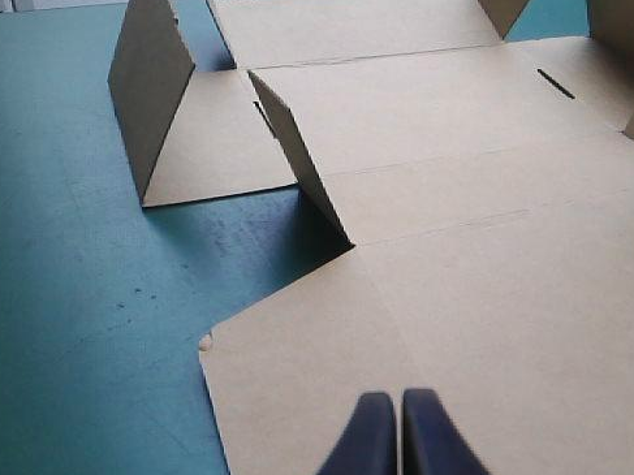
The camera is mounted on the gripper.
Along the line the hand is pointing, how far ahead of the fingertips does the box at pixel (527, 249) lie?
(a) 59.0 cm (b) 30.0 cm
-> b
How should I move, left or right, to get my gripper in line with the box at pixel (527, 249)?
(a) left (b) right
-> b
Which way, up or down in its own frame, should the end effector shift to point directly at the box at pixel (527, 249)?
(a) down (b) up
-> a
